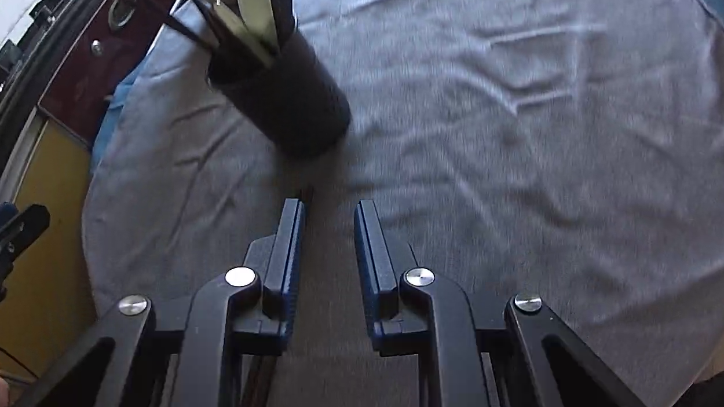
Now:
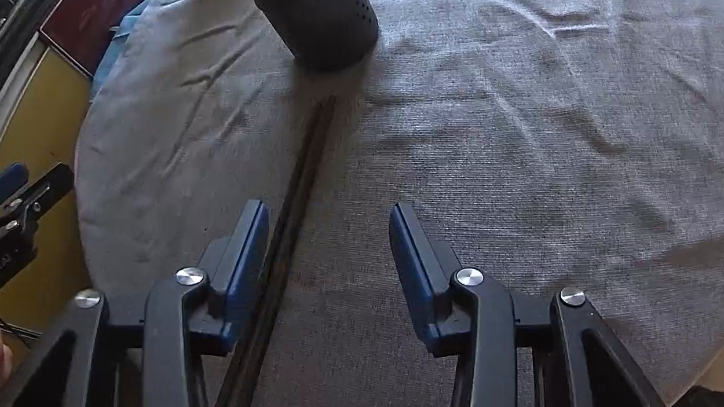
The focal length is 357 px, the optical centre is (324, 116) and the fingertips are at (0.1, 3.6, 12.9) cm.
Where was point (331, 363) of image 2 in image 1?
out of view
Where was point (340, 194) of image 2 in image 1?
[320, 275]
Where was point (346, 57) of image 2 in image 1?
[320, 145]
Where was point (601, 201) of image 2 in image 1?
[555, 272]
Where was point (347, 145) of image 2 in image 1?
[325, 231]
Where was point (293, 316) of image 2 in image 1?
[286, 381]
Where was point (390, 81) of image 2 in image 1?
[361, 168]
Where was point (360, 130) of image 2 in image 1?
[335, 216]
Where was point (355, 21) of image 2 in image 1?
[325, 115]
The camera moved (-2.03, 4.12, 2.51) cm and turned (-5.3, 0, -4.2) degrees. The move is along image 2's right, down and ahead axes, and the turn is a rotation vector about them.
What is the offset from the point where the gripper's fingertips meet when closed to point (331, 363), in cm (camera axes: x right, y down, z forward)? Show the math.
In image 1: out of view, so can't triangulate
Depth by eye ≈ 16.3 cm
Right of the camera ≈ 0.3 cm
Down from the camera ≈ 13.7 cm
From the fingertips = (right, down, depth) - fingertips = (0.3, 13.7, 16.3) - (0.1, 3.6, 12.9) = (0.2, 10.1, 3.4) cm
Between the fingers? no
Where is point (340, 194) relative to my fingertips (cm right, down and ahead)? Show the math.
In image 1: (320, 275)
Lens distortion: too large to triangulate
Depth by eye ≈ 21.9 cm
Right of the camera = (x - centre x) · depth / focal length = (340 - 324) · 21.9 / 357 = 1.0 cm
Down from the camera = (y - centre y) · depth / focal length = (194 - 116) · 21.9 / 357 = 4.8 cm
From the fingertips = (right, down, depth) - fingertips = (1.0, 4.8, 21.9) - (0.1, 3.6, 12.9) = (0.9, 1.2, 9.0) cm
Between the fingers? no
